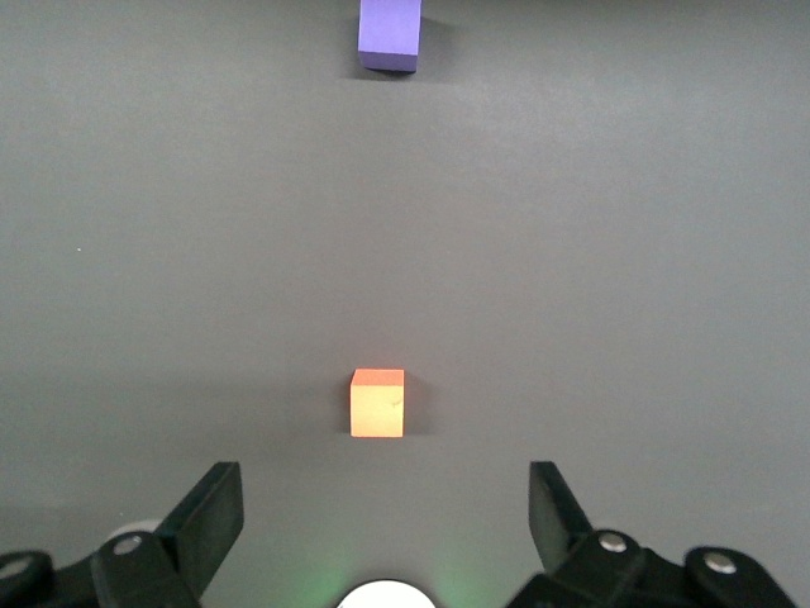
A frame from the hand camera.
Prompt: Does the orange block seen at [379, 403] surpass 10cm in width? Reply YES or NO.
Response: NO.

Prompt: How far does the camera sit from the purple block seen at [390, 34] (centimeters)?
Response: Roughly 48.9cm.

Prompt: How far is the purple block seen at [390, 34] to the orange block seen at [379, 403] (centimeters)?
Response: Roughly 38.9cm.

